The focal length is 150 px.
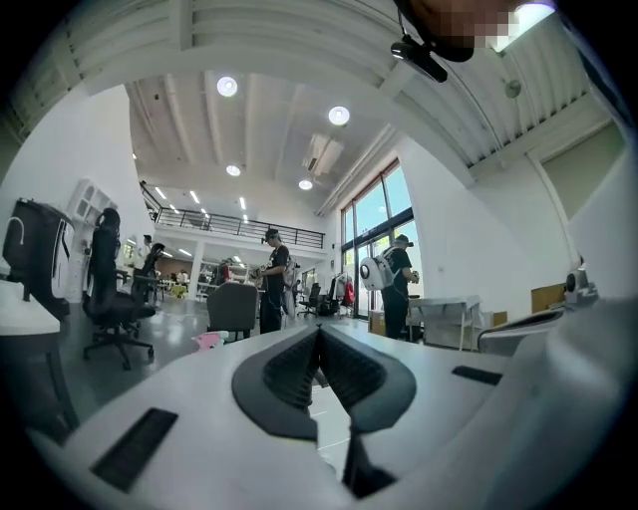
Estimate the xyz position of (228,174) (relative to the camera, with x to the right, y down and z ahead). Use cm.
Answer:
(-377.8, -334.0, 539.4)

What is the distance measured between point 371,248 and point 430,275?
2129 mm

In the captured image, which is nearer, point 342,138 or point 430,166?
point 430,166

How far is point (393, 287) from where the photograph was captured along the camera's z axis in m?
1.670

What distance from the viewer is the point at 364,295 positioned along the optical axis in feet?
13.974

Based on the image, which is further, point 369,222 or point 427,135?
point 369,222

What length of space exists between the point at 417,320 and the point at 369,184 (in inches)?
162.40

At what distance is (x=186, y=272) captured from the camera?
528.1 centimetres

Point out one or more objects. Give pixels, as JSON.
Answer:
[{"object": "spray bottle", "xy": [207, 341]}]

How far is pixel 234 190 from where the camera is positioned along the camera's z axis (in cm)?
547.7

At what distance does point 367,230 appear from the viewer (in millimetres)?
4462

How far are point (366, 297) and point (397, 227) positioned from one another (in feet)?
6.977

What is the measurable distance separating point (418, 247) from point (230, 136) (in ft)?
22.527

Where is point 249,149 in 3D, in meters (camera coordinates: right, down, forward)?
(-2.544, -3.869, 4.665)

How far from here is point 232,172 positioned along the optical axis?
448.8 centimetres

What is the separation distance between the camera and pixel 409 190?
276.4cm

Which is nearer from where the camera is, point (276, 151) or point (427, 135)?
point (427, 135)

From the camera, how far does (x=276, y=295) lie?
1739 millimetres
